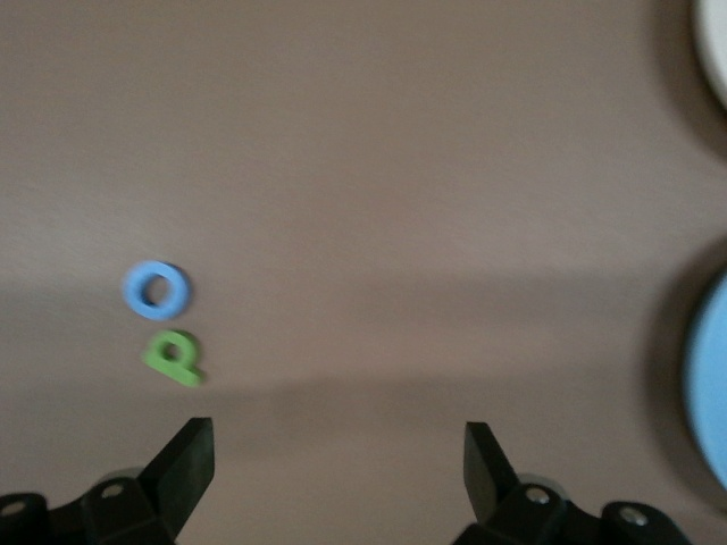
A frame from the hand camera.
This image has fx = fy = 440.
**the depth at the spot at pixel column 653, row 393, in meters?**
0.278 meters

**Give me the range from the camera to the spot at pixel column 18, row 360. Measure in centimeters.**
24.6 centimeters

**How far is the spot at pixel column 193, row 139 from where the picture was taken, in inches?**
9.9 inches

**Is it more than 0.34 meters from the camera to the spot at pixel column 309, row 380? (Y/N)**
N

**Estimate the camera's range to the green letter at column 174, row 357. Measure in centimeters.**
25.2 centimeters

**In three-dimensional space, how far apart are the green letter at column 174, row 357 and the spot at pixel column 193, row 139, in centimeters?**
12.6 centimeters

